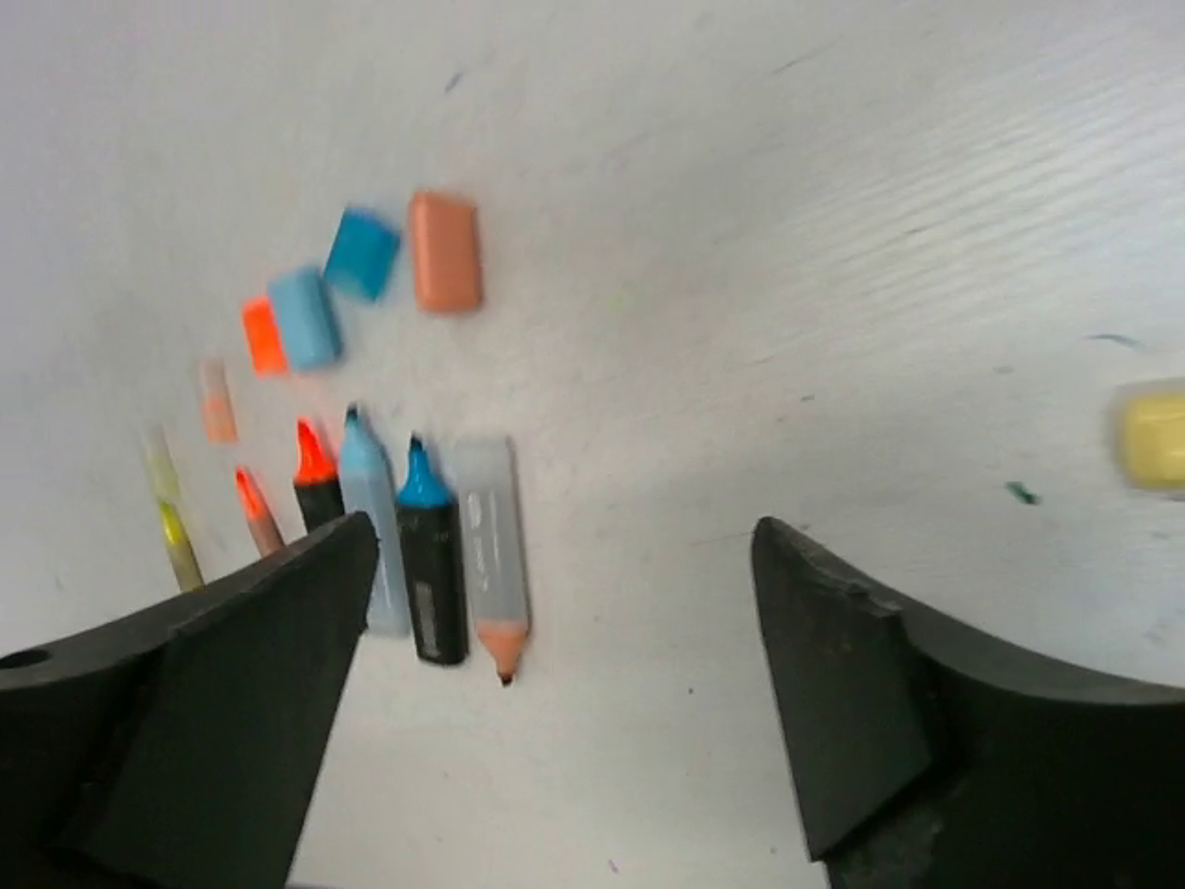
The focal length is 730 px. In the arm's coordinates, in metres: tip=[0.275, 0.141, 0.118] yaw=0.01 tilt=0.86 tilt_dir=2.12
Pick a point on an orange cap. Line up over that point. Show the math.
Orange cap: pixel (265, 347)
Going straight down, the gripper lands at: (739, 457)
Error right in the image ≈ -0.216 m
Error up in the image ≈ 0.032 m
Image right, in the arm's axes = (cos(yaw), sin(yaw)) = (cos(0.01), sin(0.01)) = (1.000, 0.010)
Image up, in the arm's axes = (-sin(yaw), cos(yaw)) = (-0.010, 1.000)
Move = error right * image right + error up * image up = -0.216 * (1.000, 0.010) + 0.032 * (-0.010, 1.000) = (-0.216, 0.030) m
New position = tip + move = (0.275, 0.141) + (-0.216, 0.030) = (0.059, 0.171) m
Length of the move = sqrt((-0.216)^2 + 0.030^2) = 0.218 m
Already lined up (within 0.02 m)? 0.218 >= 0.02, so no
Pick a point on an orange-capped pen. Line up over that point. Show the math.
Orange-capped pen: pixel (261, 526)
Going straight down, the gripper lands at: (739, 457)
Error right in the image ≈ -0.240 m
Error up in the image ≈ -0.057 m
Image right, in the arm's axes = (cos(yaw), sin(yaw)) = (cos(0.01), sin(0.01)) = (1.000, 0.010)
Image up, in the arm's axes = (-sin(yaw), cos(yaw)) = (-0.010, 1.000)
Move = error right * image right + error up * image up = -0.240 * (1.000, 0.010) + (-0.057) * (-0.010, 1.000) = (-0.239, -0.059) m
New position = tip + move = (0.275, 0.141) + (-0.239, -0.059) = (0.036, 0.082) m
Length of the move = sqrt((-0.239)^2 + (-0.059)^2) = 0.246 m
Already lined up (within 0.02 m)? 0.246 >= 0.02, so no
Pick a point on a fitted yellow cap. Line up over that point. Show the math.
Fitted yellow cap: pixel (1154, 417)
Going straight down, the gripper lands at: (739, 457)
Error right in the image ≈ 0.106 m
Error up in the image ≈ 0.023 m
Image right, in the arm's axes = (cos(yaw), sin(yaw)) = (cos(0.01), sin(0.01)) = (1.000, 0.010)
Image up, in the arm's axes = (-sin(yaw), cos(yaw)) = (-0.010, 1.000)
Move = error right * image right + error up * image up = 0.106 * (1.000, 0.010) + 0.023 * (-0.010, 1.000) = (0.106, 0.024) m
New position = tip + move = (0.275, 0.141) + (0.106, 0.024) = (0.381, 0.165) m
Length of the move = sqrt(0.106^2 + 0.024^2) = 0.109 m
Already lined up (within 0.02 m)? 0.109 >= 0.02, so no
